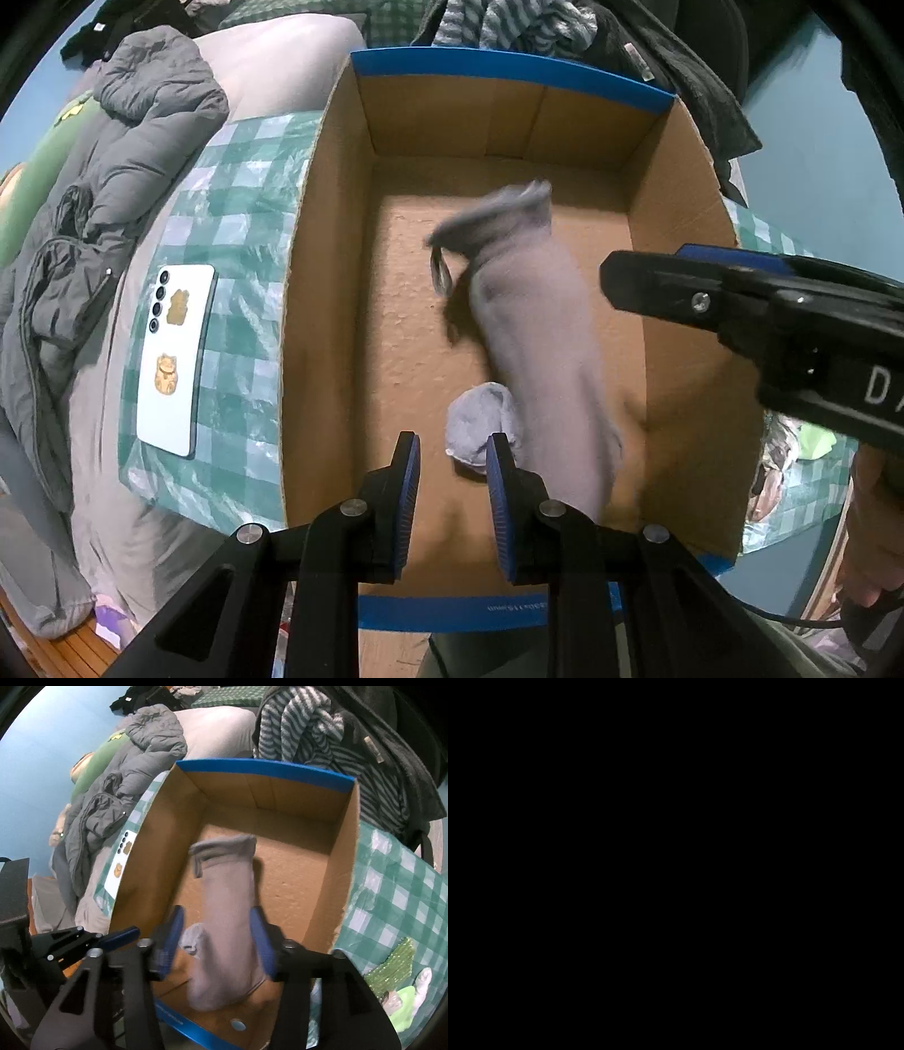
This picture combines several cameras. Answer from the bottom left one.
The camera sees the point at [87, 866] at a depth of 85.5 cm.
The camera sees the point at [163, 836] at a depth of 23.5 cm.
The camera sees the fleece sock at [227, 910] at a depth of 20.0 cm.
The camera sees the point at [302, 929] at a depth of 19.9 cm.
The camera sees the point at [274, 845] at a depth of 23.8 cm.
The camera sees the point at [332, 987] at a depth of 5.0 cm.
